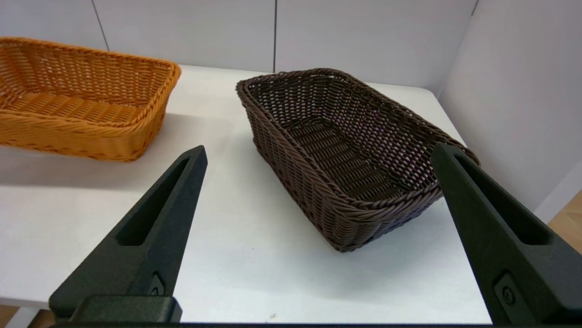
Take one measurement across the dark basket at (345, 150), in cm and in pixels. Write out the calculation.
Physical size: about 19.4 cm
Edges: (283, 186), (390, 98)
Size in the image = sqrt((390 - 283)^2 + (186 - 98)^2) = 139 px
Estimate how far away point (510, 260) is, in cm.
7.6
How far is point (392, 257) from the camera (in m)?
0.32
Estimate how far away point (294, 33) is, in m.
0.62
